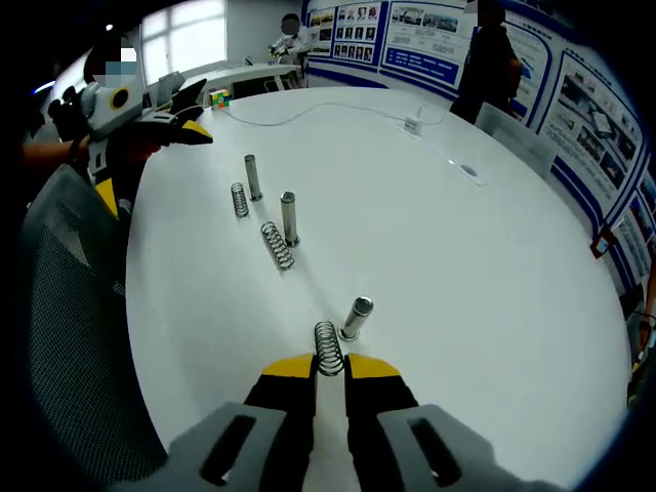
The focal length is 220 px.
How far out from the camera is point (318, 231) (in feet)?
0.729

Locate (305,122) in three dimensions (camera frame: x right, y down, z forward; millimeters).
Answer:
(-55, -284, 405)

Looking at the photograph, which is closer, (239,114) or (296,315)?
(296,315)

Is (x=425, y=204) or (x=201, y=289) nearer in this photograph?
(x=201, y=289)

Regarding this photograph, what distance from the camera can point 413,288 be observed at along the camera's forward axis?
0.191 metres

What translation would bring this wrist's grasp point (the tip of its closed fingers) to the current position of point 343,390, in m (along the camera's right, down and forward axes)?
(0.005, 0.038, 0.011)

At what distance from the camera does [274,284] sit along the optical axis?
18.3cm

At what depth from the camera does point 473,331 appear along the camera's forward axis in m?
0.167

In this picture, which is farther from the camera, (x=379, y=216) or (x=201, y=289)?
(x=379, y=216)

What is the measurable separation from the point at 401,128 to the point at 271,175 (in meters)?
0.361

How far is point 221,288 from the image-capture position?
0.175 metres

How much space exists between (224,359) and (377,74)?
3207 millimetres

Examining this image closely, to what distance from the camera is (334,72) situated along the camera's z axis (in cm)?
266.0

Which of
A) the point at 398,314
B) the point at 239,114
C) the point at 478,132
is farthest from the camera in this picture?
the point at 478,132

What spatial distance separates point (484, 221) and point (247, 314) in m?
0.331

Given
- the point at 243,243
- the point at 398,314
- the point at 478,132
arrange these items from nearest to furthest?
the point at 398,314 < the point at 243,243 < the point at 478,132

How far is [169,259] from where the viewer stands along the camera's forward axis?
184 millimetres

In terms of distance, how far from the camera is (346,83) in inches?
103.25

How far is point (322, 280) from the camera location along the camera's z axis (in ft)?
0.622

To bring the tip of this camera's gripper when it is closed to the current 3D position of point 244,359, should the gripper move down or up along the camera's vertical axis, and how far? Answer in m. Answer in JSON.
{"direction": "down", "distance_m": 0.019}

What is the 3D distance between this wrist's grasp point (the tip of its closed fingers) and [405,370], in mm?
66

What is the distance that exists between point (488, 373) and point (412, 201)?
227mm

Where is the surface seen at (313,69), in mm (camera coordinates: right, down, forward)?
(-352, -3521, 3001)

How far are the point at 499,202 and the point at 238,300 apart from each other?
1.455 ft

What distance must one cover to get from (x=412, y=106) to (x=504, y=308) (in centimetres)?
78.2

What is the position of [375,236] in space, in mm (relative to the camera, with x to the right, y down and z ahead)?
(47, -18, 225)

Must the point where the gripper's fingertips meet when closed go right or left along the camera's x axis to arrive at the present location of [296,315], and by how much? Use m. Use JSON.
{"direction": "left", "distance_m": 0.032}
